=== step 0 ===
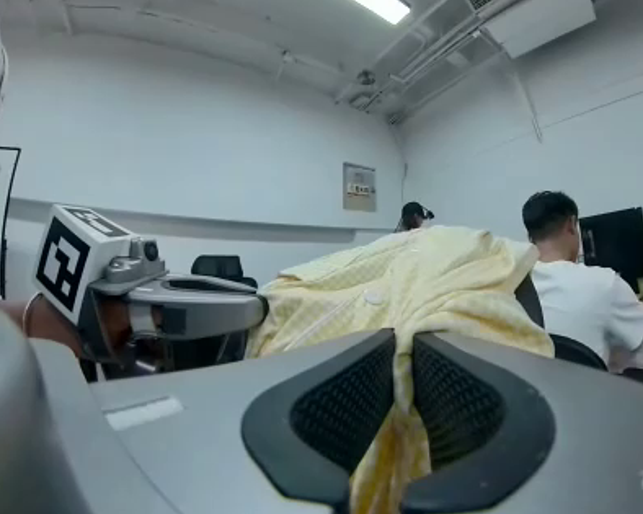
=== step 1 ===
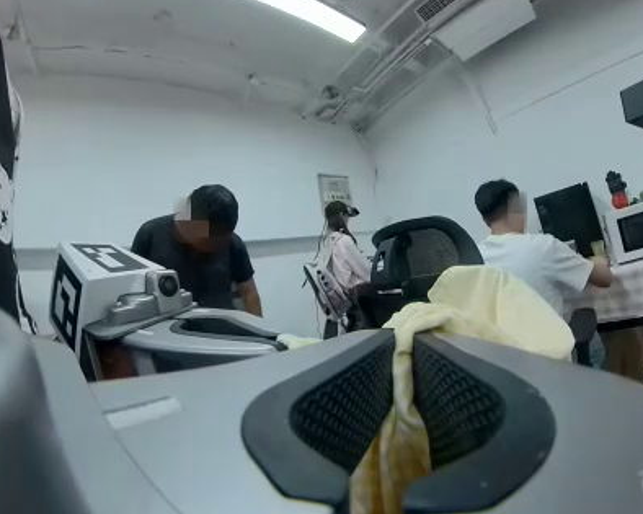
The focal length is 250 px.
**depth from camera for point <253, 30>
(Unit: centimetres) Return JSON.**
{"result_cm": 187}

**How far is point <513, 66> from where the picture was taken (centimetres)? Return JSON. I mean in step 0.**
{"result_cm": 139}

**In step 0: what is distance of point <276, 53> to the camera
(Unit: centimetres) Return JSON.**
{"result_cm": 197}

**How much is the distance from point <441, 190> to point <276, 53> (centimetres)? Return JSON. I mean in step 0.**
{"result_cm": 229}

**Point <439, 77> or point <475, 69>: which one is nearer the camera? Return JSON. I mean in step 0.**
{"result": "point <475, 69>"}

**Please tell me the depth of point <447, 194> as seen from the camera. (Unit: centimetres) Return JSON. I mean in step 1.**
{"result_cm": 236}

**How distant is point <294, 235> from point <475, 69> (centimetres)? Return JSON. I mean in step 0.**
{"result_cm": 266}

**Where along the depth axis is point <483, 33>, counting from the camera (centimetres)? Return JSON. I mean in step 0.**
{"result_cm": 133}

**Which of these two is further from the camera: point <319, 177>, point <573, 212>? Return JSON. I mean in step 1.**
{"result": "point <319, 177>"}

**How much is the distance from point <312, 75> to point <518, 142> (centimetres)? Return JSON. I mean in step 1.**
{"result_cm": 245}

